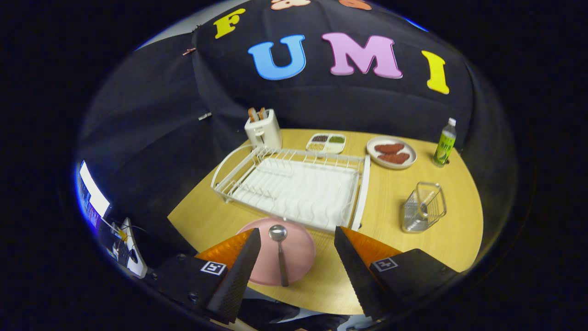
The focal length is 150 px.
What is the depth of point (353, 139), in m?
0.618
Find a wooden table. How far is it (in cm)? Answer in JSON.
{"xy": [392, 236], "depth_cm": 26.6}
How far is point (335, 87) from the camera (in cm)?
58.1
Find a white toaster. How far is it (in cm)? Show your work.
Pixel: (263, 129)
Edge pixels: (247, 136), (279, 127)
Apparent size = √((279 - 247)² + (136 - 127)²) = 33 px
True size ≈ 12.6 cm
Distance = focal length · true size / apparent size = 150 · 12.6 / 33 = 57.3 cm
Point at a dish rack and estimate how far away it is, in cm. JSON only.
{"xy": [294, 186], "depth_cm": 44.2}
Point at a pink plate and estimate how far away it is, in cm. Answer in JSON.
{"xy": [298, 257], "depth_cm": 27.0}
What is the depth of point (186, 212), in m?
0.437
